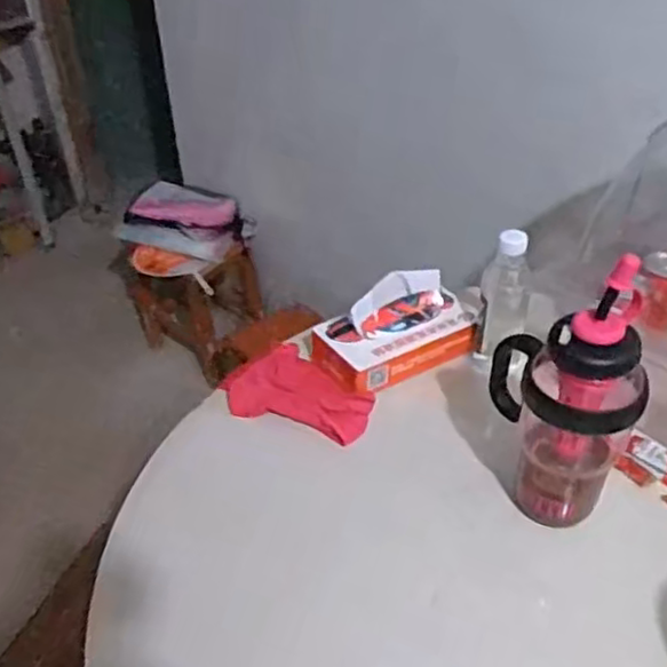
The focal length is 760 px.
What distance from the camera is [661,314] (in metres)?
0.943

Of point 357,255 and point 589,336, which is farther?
point 357,255

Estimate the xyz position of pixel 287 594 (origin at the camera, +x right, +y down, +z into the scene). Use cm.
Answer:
(-4.6, 26.0, 73.2)

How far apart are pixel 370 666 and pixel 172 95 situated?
1730 millimetres

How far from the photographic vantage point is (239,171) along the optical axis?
6.250 ft

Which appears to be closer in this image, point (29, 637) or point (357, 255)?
point (29, 637)

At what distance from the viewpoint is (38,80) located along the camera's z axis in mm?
2552

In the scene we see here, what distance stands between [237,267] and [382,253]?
1.197 feet

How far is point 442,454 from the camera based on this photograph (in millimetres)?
862

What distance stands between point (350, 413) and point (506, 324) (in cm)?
21.6

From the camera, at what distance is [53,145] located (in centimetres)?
270.3

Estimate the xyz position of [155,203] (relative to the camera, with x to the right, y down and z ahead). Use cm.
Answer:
(-44.6, -31.6, 189.4)

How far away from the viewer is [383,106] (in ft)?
5.754

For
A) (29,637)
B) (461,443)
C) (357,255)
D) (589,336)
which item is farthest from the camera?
(357,255)

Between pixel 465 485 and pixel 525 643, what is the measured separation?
7.29 inches

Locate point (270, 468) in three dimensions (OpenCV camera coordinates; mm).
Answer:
(-73, 156, 852)

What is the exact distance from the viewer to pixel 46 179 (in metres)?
2.700

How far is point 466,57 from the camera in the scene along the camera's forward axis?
1.700 m

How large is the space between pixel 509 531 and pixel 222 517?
11.87 inches

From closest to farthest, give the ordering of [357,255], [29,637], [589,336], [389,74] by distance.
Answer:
[589,336] < [29,637] < [389,74] < [357,255]

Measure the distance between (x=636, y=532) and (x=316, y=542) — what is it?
1.076 feet

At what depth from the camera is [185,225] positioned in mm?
1905

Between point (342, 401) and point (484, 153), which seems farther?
point (484, 153)
